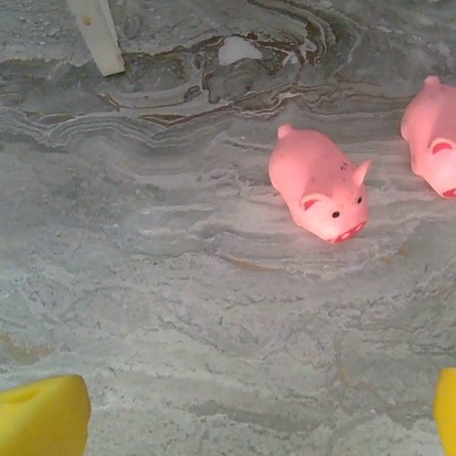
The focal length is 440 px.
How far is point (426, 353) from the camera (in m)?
0.165
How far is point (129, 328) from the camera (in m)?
0.169
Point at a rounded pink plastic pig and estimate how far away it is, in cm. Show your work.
Pixel: (320, 184)
Edge pixels: (270, 157), (366, 211)
Size in pixels = √((366 - 270)² + (211 - 157)²) = 110 px
Real size ≈ 4.4 cm
Depth = focal length × real size / size in pixels = 440 × 4.4 / 110 = 17.6 cm
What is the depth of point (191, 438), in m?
0.155
